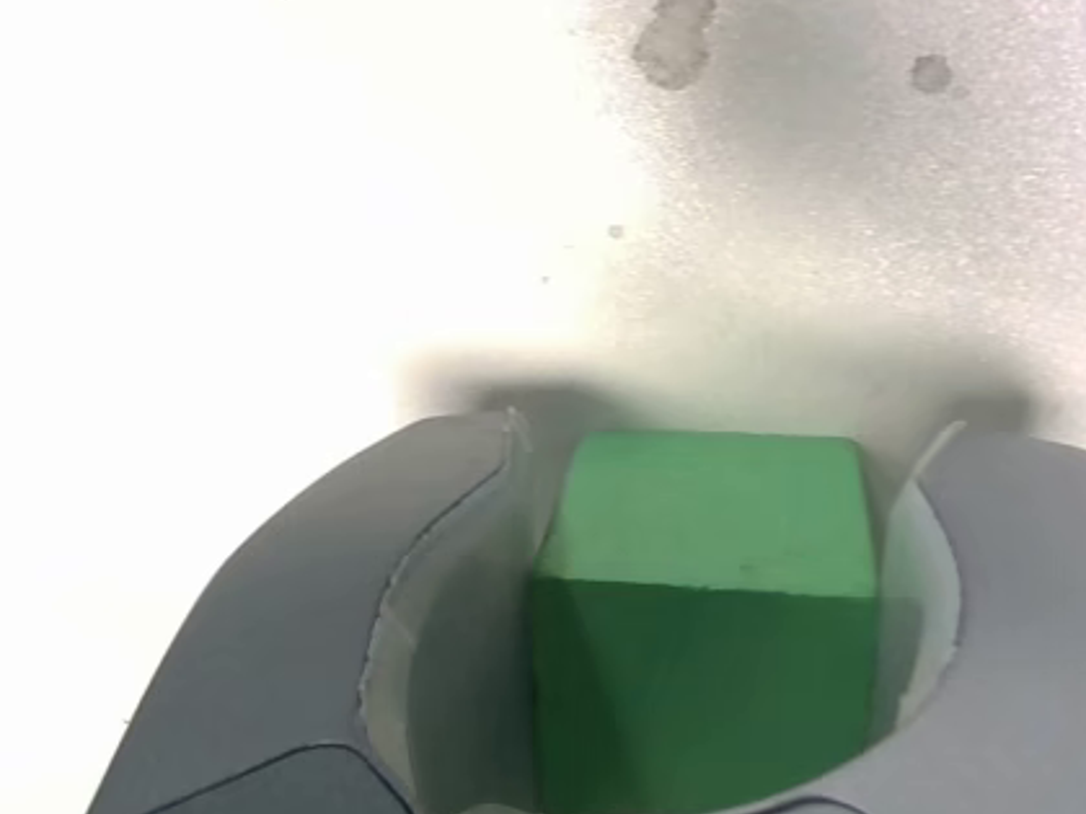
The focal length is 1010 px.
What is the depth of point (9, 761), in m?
0.217
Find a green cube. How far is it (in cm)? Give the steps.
Pixel: (702, 603)
Endpoints: (534, 628), (875, 614)
Apparent span = √((875 − 534)² + (628 − 614)²) = 341 px
Physical span ≈ 3.8 cm
Distance from the camera = focal length × physical span / apparent span = 1010 × 3.8 / 341 = 11.3 cm
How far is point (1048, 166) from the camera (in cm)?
11.6
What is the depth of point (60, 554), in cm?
18.2
